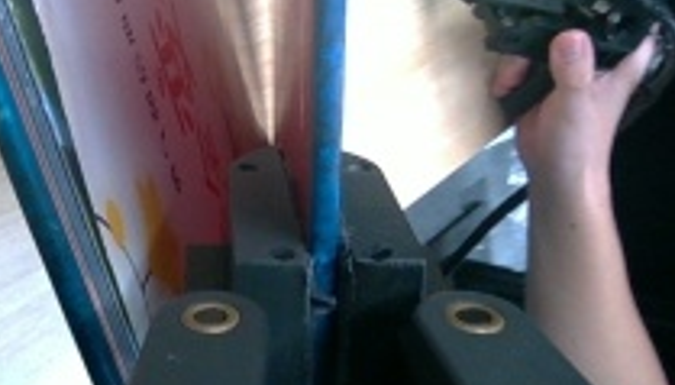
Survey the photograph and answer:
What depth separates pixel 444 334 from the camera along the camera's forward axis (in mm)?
75

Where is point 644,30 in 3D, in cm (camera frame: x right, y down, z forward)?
(17.2, -9.2, 43.0)

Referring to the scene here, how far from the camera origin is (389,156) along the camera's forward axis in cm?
45.4

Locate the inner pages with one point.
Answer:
[143,53]

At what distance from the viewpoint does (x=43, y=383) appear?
289mm

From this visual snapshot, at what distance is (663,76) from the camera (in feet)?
1.488

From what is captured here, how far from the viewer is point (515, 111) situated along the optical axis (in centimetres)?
53.4

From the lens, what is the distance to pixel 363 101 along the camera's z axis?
429 mm

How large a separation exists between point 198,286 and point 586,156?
43.2 centimetres

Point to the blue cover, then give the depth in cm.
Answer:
(334, 53), 8.5 cm

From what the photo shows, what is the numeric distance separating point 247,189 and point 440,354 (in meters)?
0.046

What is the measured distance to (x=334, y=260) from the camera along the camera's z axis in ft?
0.297

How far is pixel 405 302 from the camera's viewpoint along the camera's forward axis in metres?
0.086

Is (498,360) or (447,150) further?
(447,150)

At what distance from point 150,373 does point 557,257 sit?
489 millimetres

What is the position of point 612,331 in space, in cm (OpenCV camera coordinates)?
(19.1, 9.9, 53.0)

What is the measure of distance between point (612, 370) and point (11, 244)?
43.3 cm
